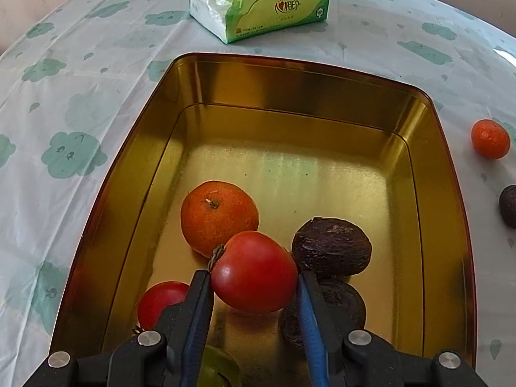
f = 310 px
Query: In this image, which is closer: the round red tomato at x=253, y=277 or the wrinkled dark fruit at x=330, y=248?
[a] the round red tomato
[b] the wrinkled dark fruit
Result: [a]
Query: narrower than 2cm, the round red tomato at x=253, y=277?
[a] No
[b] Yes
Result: [a]
